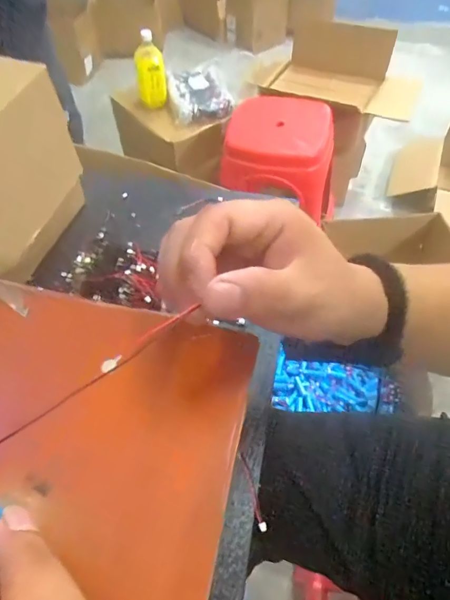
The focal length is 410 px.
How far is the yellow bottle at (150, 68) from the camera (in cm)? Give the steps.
Edges: (144, 28), (154, 109)
Real span ≈ 23.0 cm
Span in pixels = √((154 − 144)² + (109 − 28)²) = 82 px
Distance = focal length × real span ÷ span in pixels = 410 × 23.0 ÷ 82 = 115.0 cm
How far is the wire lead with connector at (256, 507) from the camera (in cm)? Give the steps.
Edges: (241, 452), (264, 533)
Real span ≈ 6.3 cm
Span in pixels = √((264 − 241)² + (533 − 452)²) = 84 px
Distance = focal length × real span ÷ span in pixels = 410 × 6.3 ÷ 84 = 30.8 cm
